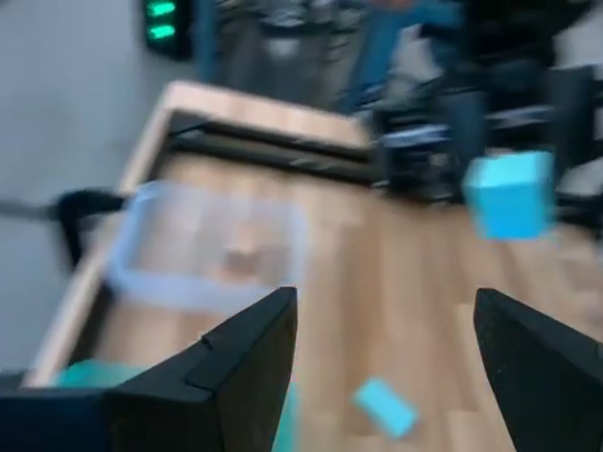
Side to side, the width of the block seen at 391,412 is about four centimetres.
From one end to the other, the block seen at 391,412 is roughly six centimetres.
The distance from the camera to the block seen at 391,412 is forty-three centimetres.
